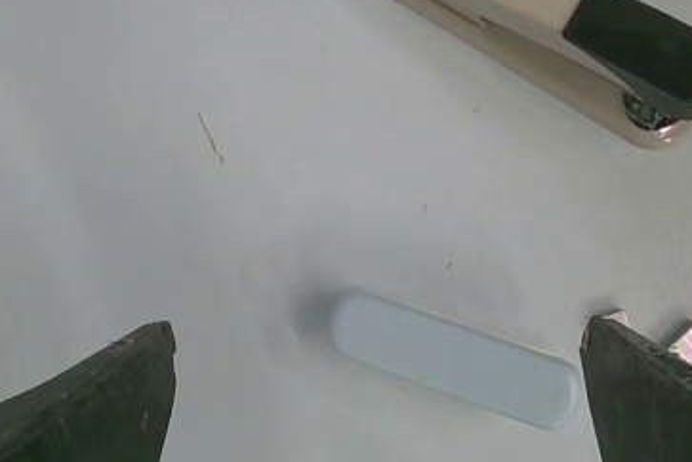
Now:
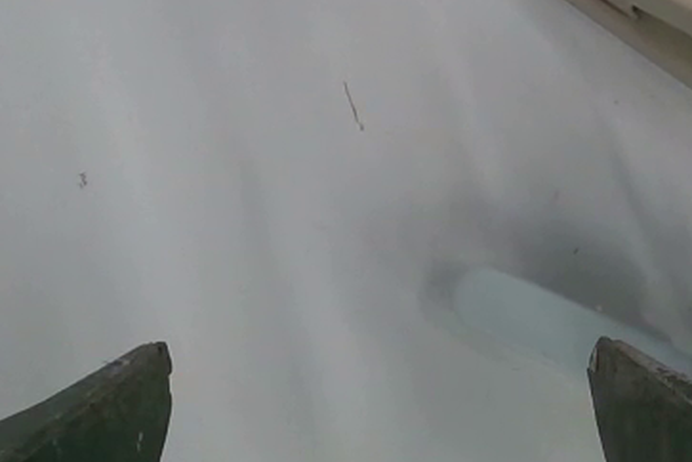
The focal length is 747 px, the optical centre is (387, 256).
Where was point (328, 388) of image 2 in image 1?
[214, 432]
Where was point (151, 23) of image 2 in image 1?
out of view
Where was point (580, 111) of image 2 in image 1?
[440, 124]
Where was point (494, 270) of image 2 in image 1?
[369, 293]
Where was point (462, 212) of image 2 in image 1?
[331, 238]
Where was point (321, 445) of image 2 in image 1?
out of view
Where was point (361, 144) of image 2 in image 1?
[221, 177]
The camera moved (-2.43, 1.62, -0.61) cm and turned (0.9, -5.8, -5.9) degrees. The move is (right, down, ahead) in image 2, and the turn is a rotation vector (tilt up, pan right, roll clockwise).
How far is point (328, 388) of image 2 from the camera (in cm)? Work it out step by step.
In image 1: (214, 432)
Lens distortion: small
With the camera's turn undone = (214, 432) rotated by (-0.9, 5.8, 5.9) degrees = (274, 426)
Parallax in x = 274 − 328 = -54 px
Pixels from centre = 274 − 387 = -113 px
Depth = (focal length × move right − pixels from centre × move ahead) ÷ parallax = (747 × (-2.43) − (-113) × (-0.61)) ÷ (-54) = (-1815.21 − 68.93) ÷ (-54) = -1884.14 ÷ (-54) = 34.9 cm
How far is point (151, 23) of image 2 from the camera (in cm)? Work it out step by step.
In image 1: out of view, so can't triangulate
Depth ≈ 36.1 cm
